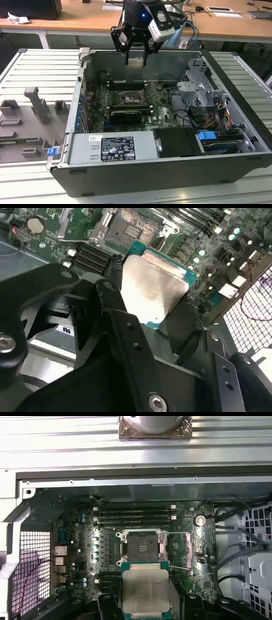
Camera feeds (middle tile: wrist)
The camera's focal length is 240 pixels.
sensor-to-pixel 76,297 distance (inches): 4.1
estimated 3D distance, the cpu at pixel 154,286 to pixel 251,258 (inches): 8.6
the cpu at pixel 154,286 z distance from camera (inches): 5.8
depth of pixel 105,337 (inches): 3.5
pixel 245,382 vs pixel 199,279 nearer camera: pixel 245,382
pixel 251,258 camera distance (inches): 12.0
